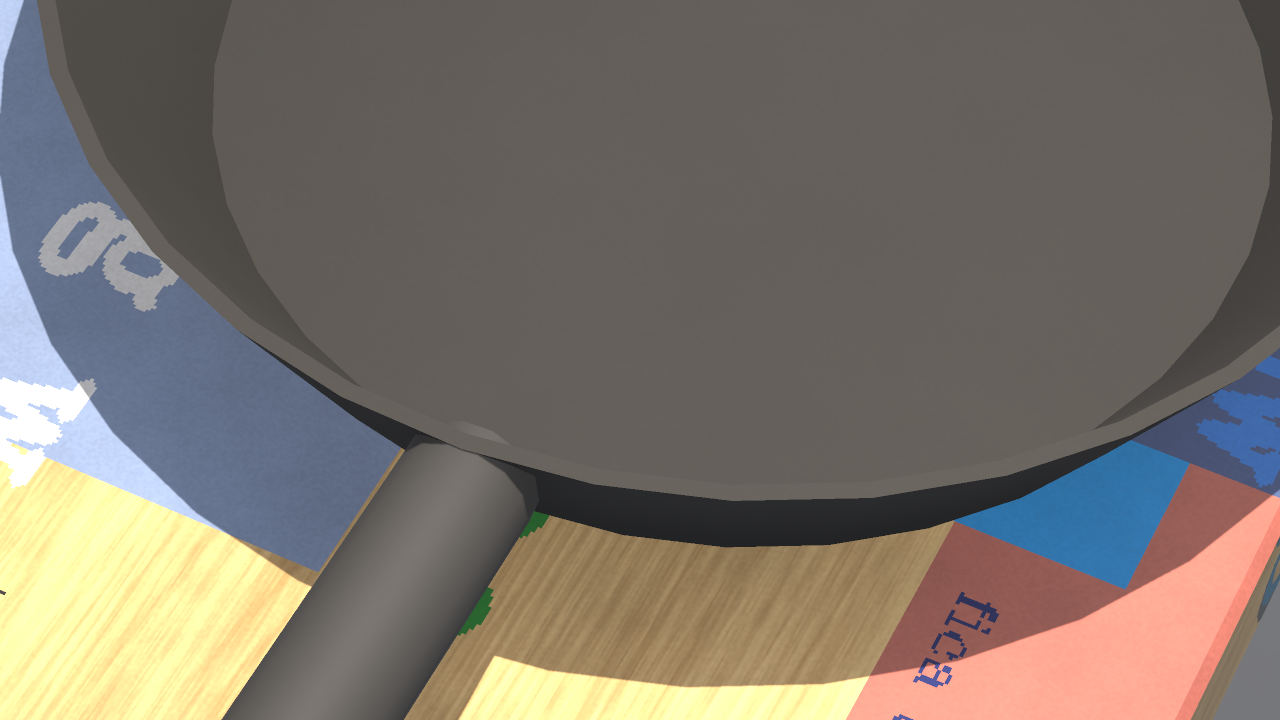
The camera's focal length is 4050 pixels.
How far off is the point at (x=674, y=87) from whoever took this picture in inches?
roughly 28.0 inches
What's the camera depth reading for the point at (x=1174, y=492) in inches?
roughly 26.2 inches
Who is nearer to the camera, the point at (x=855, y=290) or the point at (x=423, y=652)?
the point at (x=423, y=652)
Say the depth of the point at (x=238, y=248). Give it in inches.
roughly 26.9 inches
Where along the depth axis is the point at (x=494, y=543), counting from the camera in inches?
roughly 23.8 inches
